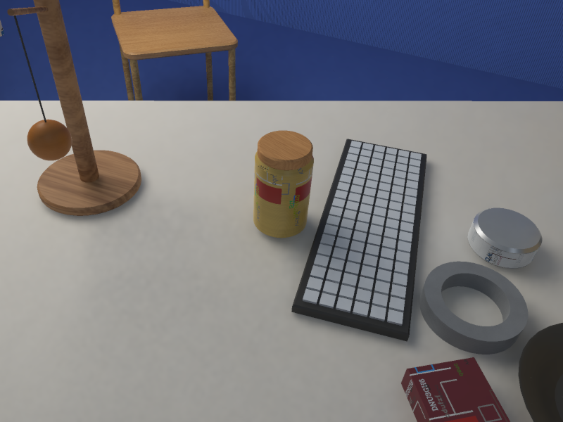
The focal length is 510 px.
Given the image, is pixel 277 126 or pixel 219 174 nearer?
pixel 219 174

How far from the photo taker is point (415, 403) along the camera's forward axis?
0.482 metres

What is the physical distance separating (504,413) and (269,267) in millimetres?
293

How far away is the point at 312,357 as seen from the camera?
0.530m

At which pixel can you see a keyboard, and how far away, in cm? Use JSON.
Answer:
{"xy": [367, 242], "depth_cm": 64.4}

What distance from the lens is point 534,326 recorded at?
576mm

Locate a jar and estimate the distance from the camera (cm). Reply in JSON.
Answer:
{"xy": [282, 183], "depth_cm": 59.4}

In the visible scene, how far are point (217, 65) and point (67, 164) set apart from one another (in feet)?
7.292

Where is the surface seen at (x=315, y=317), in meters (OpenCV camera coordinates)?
(0.038, 0.119, 0.565)

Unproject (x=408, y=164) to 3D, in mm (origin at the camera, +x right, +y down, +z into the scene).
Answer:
(196, -72, 779)

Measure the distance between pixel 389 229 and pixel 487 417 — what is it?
0.262 m

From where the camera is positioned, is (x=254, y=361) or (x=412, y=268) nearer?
(x=254, y=361)

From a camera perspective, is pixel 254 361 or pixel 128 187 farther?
pixel 128 187

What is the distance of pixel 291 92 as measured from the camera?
2639 mm

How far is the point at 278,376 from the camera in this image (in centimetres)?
51.1

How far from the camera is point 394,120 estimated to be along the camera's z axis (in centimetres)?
90.2

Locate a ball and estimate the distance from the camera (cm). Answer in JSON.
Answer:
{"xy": [49, 140], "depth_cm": 51.0}

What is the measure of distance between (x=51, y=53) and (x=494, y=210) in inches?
22.94

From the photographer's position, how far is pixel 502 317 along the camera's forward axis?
0.582m

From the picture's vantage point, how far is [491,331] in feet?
1.764
